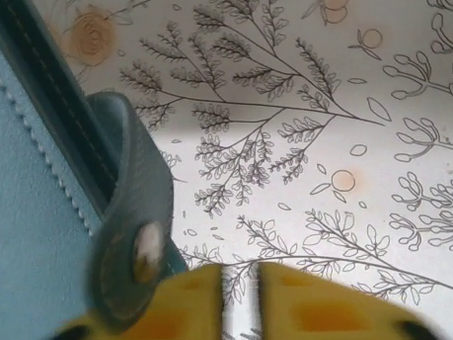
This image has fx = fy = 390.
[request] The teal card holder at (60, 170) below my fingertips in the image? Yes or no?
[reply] No
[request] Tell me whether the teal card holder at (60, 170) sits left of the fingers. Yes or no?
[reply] Yes
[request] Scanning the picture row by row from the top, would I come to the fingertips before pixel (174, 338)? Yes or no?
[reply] Yes
